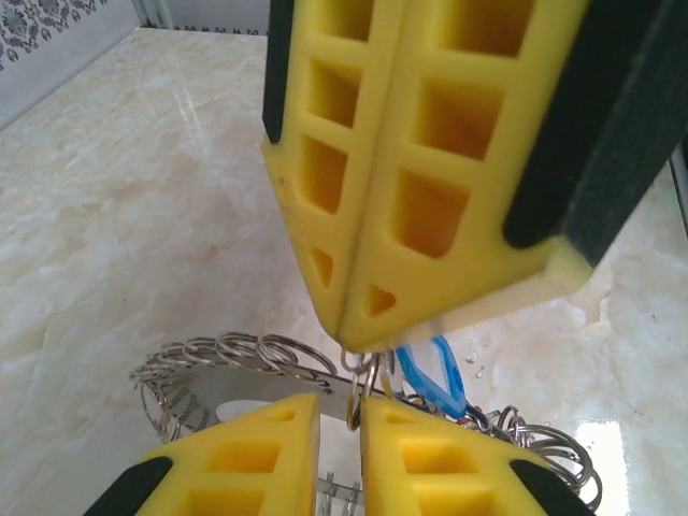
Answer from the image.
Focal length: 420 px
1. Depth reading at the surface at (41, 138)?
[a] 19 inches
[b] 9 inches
[a]
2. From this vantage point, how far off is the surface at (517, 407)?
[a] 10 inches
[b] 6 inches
[a]
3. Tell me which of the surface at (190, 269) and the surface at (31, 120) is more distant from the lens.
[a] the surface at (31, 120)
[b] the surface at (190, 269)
[a]
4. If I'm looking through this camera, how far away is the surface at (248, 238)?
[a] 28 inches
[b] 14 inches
[b]
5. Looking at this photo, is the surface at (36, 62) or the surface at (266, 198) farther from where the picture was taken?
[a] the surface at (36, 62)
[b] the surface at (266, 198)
[a]
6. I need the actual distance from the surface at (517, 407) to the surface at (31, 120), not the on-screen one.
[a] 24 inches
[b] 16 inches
[a]
